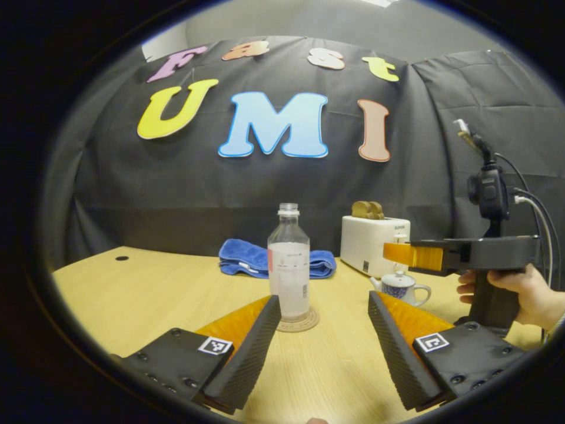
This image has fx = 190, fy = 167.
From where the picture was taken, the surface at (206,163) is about 62.6 centimetres away.
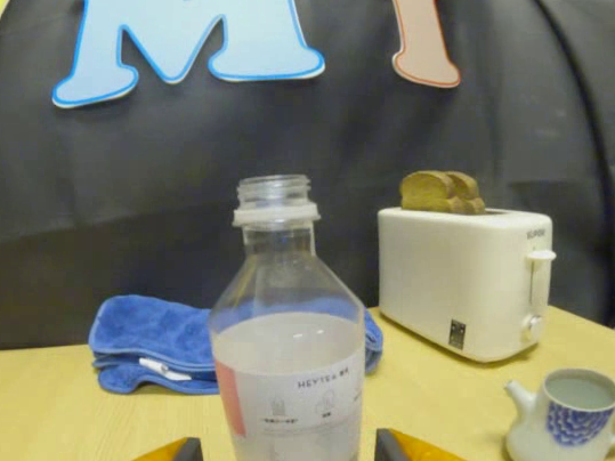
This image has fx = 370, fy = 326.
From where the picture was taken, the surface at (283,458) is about 11.8 centimetres away.
